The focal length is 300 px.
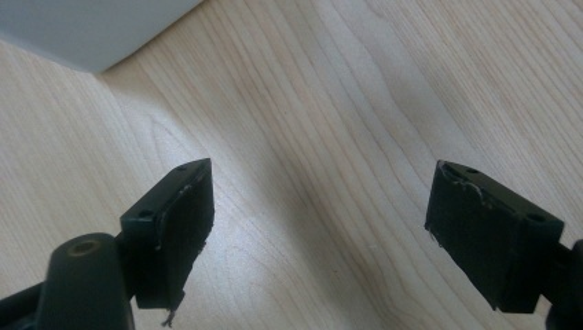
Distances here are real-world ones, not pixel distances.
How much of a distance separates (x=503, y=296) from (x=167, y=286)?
0.259 feet

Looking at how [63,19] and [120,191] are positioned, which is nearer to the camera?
[63,19]

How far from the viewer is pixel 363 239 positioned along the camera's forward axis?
0.150 metres

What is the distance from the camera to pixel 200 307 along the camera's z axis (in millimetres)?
152

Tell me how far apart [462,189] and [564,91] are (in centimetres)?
12.1

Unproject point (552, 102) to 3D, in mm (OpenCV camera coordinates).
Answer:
(132, -31, 150)

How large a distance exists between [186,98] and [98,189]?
0.066 metres

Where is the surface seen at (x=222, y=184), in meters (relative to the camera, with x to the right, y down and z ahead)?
(-0.035, 0.010, 0.154)

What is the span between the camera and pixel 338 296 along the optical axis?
5.90 inches

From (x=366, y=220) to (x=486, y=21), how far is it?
119 millimetres

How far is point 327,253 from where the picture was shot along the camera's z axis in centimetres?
15.1

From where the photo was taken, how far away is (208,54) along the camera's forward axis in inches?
6.15

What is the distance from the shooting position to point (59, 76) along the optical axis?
15.9cm

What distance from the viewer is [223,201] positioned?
15.3 cm

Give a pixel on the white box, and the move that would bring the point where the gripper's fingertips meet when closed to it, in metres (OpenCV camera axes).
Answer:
(90, 26), offset (-0.092, -0.064, 0.011)

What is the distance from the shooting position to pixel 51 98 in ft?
0.520

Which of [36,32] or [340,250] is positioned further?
[340,250]
